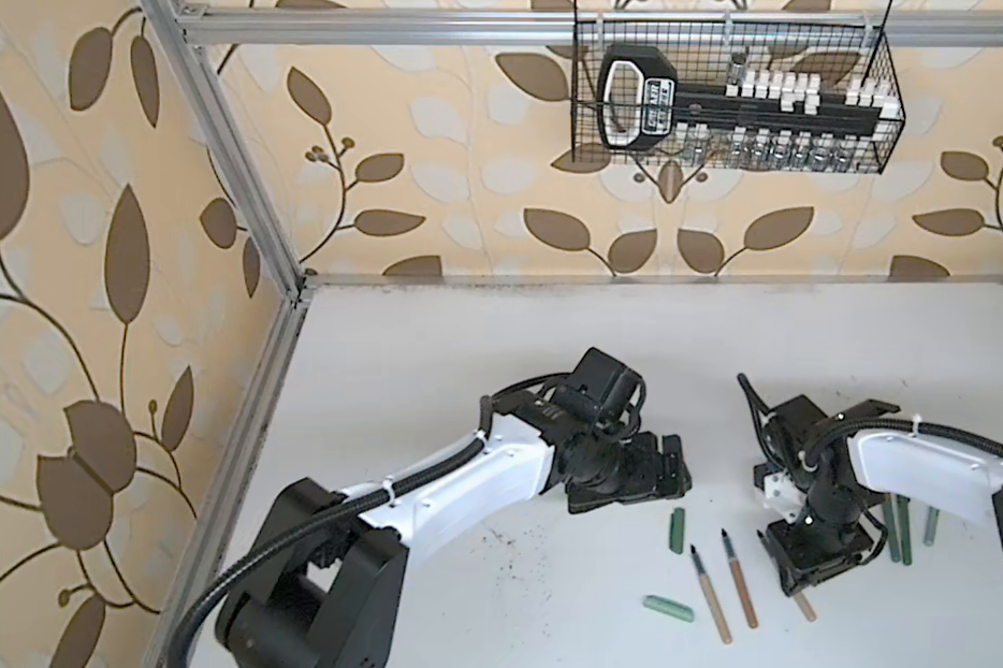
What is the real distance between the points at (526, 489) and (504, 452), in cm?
4.4
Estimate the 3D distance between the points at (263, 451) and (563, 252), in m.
0.523
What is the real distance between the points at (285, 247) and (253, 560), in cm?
91.0
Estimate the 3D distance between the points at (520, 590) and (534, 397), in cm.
33.9
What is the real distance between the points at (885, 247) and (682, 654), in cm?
69.4
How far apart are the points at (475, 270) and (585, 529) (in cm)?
50.3
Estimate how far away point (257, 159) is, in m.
1.124
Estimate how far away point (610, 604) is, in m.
0.901
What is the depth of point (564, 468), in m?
0.662
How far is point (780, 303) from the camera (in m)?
1.234
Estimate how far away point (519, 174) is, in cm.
112.6
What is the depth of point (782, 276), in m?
1.260
